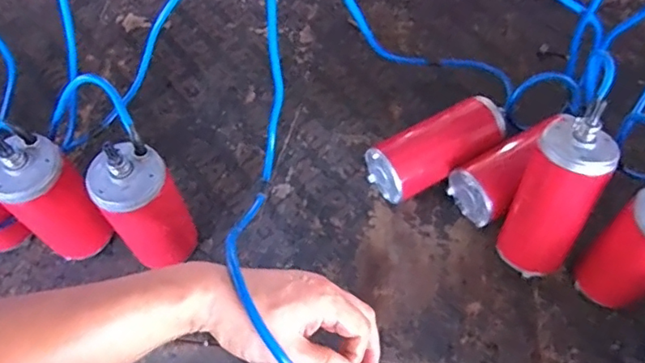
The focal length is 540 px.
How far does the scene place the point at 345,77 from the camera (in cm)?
79.1

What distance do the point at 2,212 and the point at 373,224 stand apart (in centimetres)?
42.1

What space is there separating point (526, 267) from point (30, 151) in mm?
542

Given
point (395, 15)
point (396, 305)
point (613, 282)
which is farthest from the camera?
point (395, 15)

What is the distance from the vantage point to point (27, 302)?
35.3cm

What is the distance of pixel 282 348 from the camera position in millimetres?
388

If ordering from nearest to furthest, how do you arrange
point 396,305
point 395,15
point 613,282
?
point 613,282
point 396,305
point 395,15

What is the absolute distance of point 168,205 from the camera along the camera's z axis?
57.6 centimetres

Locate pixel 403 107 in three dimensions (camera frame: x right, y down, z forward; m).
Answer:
(0.116, -0.106, 0.771)

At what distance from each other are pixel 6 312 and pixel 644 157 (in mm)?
719

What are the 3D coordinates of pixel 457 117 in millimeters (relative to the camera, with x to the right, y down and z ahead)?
(168, -80, 675)

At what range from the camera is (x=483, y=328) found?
61.5 cm

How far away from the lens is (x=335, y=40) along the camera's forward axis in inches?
32.31

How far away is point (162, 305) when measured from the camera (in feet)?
1.214

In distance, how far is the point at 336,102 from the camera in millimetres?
773

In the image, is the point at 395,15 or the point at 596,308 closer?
the point at 596,308

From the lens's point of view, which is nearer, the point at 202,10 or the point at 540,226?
the point at 540,226

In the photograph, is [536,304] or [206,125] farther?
[206,125]

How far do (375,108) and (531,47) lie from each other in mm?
266

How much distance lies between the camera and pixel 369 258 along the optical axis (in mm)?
658

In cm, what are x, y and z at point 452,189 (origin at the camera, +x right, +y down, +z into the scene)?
(16.4, 1.0, 68.1)

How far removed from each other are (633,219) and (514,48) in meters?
0.389

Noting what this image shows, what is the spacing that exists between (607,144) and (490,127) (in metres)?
0.158
